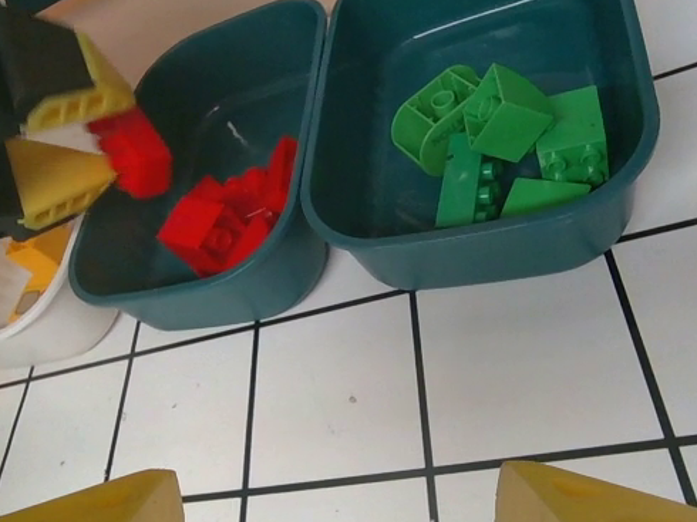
I want to know how far the surface at 519,299 is from the camera. Use cm. Leave out the unit.
28.5
what depth is the surface at 508,224 at
Use cm. Leave out the unit.
23.3
Pick the nearer of the surface at 600,50 and the surface at 37,26.
surface at 37,26
